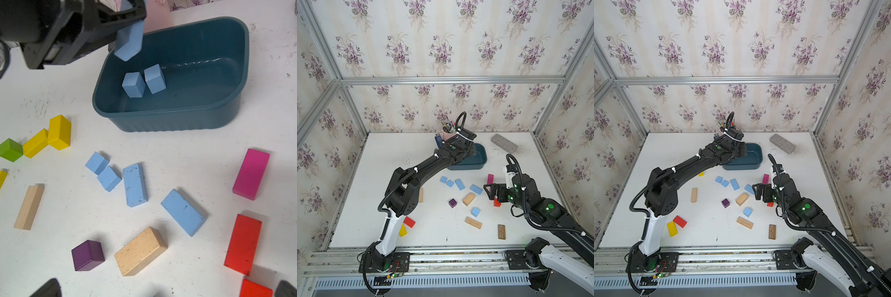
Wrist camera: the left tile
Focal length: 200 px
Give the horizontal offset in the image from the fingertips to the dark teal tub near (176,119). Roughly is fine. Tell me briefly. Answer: 1 centimeter right or so.
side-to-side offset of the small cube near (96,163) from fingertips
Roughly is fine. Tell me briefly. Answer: Should be 13 centimeters left.
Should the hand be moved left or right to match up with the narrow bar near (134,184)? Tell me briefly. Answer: Confirmed: left.
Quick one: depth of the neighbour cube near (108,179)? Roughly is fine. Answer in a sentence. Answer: The camera is 33 centimeters from the neighbour cube near (108,179).
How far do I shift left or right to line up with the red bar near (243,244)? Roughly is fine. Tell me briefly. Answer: Maybe 9 centimeters right.
